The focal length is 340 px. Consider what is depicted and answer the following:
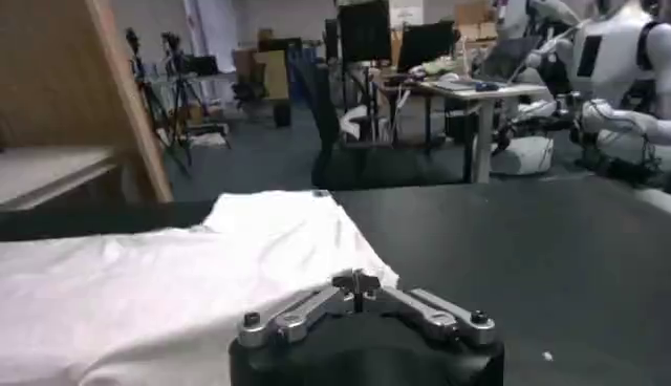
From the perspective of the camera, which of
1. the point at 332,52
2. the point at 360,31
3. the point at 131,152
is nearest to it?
the point at 131,152

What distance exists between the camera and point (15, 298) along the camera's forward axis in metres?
0.35

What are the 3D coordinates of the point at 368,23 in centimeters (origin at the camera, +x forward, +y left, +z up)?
(209.6, -18.7, 107.0)

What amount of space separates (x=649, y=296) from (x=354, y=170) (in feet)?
4.12

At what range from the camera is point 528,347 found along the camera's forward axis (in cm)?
25.1

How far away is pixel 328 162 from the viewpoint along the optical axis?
1565 mm

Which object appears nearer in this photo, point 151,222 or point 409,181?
point 151,222

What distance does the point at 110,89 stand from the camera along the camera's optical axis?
1.26m

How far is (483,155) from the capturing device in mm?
1629

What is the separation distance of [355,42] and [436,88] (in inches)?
28.60

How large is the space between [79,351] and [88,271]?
0.14 meters

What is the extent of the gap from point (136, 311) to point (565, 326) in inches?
14.73

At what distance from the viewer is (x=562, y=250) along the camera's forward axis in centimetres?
35.8

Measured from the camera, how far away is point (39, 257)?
42.9 centimetres

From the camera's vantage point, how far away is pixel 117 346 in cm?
28.3

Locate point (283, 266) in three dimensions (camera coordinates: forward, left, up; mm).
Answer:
(372, 59, -75)

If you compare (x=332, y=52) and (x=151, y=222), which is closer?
(x=151, y=222)

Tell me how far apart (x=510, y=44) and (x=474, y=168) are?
64.6 centimetres

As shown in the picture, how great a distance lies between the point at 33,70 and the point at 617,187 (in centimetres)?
175.6

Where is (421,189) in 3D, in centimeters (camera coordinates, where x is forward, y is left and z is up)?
(53.5, -13.1, 1.3)

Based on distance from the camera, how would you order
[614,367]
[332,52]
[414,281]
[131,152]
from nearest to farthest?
[614,367]
[414,281]
[131,152]
[332,52]

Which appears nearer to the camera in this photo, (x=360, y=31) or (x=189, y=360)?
(x=189, y=360)

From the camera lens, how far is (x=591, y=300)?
0.948ft
